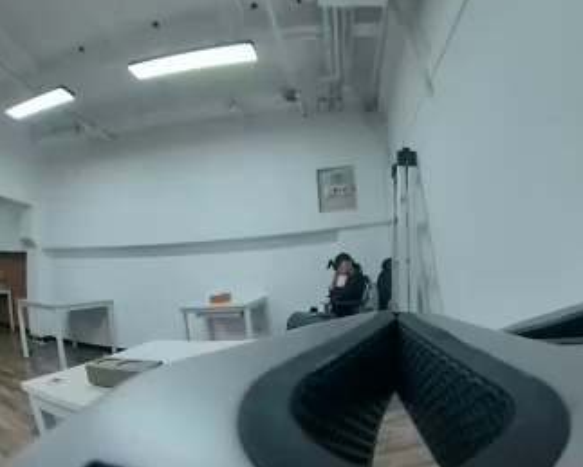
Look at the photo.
camera depth of point (210, 82) (meters): 3.17
camera depth of point (325, 54) (meters): 2.52
camera depth of point (311, 163) (meters): 3.37
camera depth of point (240, 8) (meters): 2.07
camera depth of point (370, 274) (meters): 3.17
camera depth of point (569, 51) (meters): 0.36
